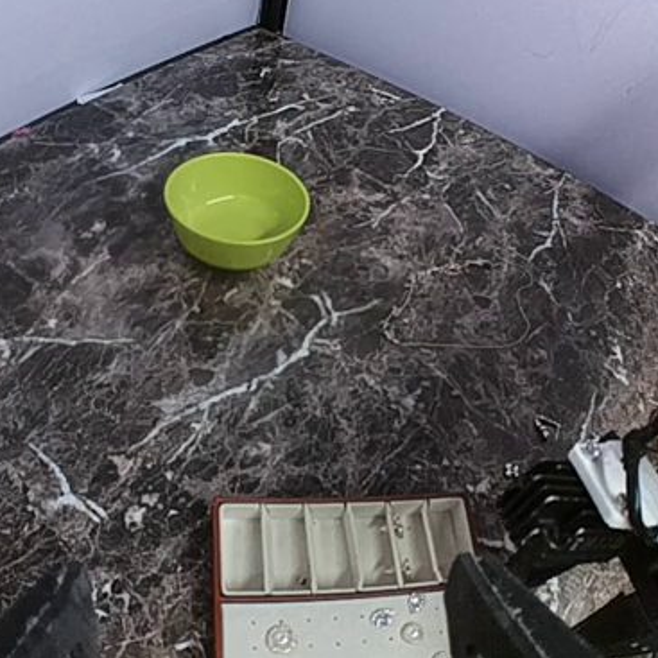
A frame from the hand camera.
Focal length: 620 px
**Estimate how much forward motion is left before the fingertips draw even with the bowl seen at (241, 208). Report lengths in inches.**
Roughly 17.1 inches

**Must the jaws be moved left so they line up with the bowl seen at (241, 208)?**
Yes

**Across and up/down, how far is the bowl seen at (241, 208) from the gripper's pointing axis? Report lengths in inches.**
Left: 0.8 inches, down: 3.2 inches

